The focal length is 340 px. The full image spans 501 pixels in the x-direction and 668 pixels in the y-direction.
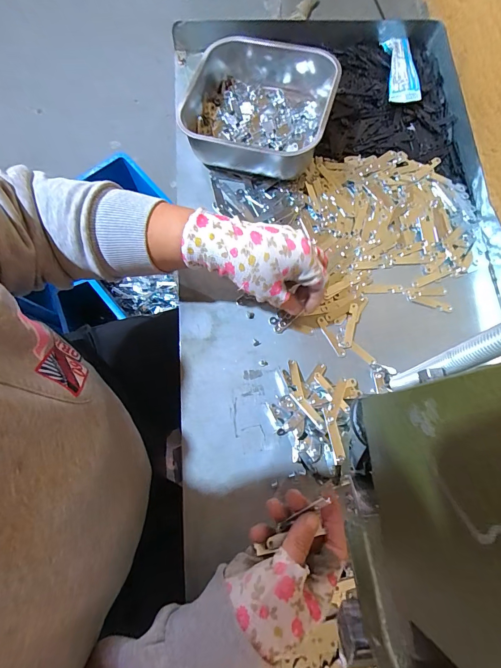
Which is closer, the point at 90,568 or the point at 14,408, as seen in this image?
the point at 14,408

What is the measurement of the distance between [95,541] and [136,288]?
2.650 ft

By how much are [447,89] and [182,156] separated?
1.287 feet

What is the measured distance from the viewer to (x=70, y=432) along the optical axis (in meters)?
0.290

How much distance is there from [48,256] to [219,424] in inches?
9.35

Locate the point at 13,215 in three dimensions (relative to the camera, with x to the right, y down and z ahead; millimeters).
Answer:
(-203, -101, 295)

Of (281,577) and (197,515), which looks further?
(197,515)

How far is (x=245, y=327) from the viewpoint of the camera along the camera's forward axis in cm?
40.6

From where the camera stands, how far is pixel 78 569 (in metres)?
0.258

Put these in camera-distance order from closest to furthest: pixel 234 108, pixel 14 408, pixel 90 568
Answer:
pixel 14 408
pixel 90 568
pixel 234 108

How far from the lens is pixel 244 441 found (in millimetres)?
371

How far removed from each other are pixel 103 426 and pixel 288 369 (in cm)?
20.0

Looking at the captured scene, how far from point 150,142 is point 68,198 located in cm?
161.0

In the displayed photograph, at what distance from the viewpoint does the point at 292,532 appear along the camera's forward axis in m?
0.282

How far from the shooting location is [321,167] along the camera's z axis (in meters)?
0.463

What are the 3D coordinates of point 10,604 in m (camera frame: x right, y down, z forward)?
(-0.141, 0.159, 0.202)

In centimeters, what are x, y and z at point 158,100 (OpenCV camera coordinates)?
(-40.6, -103.3, 152.3)

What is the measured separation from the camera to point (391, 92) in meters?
0.481

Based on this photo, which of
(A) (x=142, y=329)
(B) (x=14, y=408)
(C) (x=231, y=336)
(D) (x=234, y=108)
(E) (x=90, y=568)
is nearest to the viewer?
(B) (x=14, y=408)

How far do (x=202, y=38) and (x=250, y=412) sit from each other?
1.763 feet

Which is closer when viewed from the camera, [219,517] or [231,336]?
[219,517]

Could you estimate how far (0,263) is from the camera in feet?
0.952

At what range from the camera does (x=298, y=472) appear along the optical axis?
362 mm
